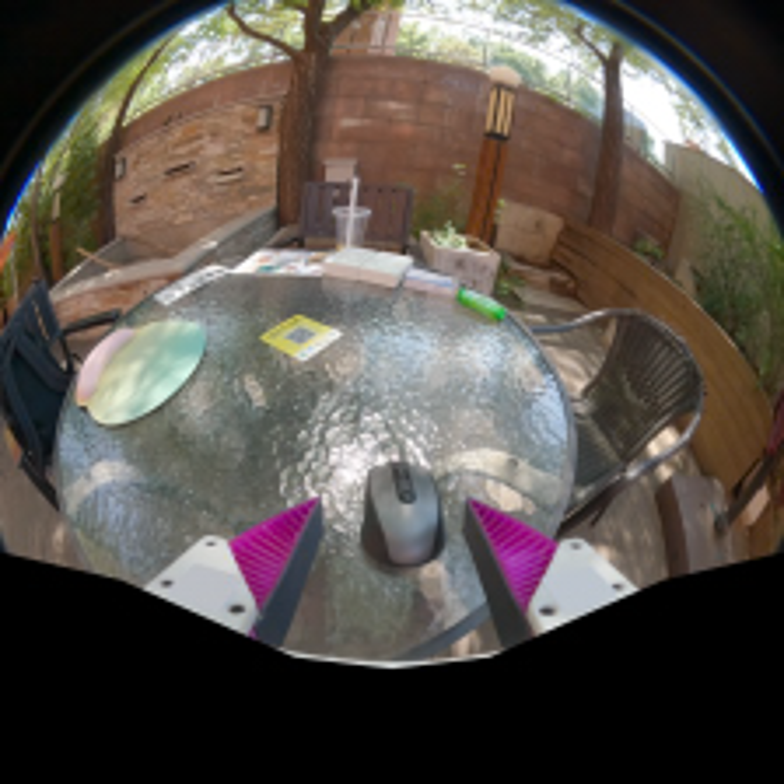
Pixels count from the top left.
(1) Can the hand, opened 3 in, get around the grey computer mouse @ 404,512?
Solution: yes
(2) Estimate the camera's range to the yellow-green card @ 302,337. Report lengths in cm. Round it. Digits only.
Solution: 40
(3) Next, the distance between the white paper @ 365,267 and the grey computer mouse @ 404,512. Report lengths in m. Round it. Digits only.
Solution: 0.47
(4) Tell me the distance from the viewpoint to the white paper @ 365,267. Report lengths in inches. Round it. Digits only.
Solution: 22
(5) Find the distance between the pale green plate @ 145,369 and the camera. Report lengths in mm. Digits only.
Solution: 316
